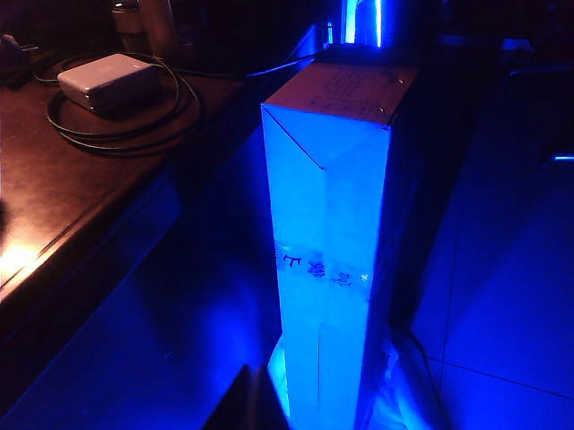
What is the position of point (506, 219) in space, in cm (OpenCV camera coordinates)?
(73.6, 2.1, 140.8)

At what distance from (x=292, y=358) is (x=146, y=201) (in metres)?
0.351

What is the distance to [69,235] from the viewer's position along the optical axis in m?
0.280

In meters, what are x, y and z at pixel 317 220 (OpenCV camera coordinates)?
(0.024, 0.007, 0.399)

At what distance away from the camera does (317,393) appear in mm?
611

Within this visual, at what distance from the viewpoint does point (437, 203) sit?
150.2 centimetres

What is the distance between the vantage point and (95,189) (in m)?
0.319

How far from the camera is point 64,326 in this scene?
27.2cm

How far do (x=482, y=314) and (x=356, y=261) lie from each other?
0.867 m

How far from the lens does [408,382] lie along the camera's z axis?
90.6 centimetres

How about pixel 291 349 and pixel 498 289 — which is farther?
pixel 498 289

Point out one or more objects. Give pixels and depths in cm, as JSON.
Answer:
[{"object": "tall blue-lit carton", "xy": [336, 252], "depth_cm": 41.4}, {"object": "small white block", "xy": [110, 81], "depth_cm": 41.5}]

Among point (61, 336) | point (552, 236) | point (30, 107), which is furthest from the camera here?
point (552, 236)

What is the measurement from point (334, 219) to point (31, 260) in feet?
0.802

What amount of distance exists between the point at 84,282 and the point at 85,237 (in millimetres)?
31

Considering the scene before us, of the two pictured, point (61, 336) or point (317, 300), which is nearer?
point (61, 336)

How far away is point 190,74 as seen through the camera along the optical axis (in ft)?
1.596

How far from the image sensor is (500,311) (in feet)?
3.668
